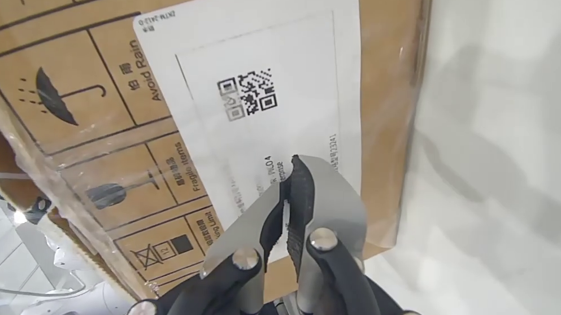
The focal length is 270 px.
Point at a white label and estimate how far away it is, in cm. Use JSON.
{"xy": [257, 71], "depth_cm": 9.4}
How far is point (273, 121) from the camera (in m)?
0.110
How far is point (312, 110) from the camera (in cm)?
11.4
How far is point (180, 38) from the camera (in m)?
0.081
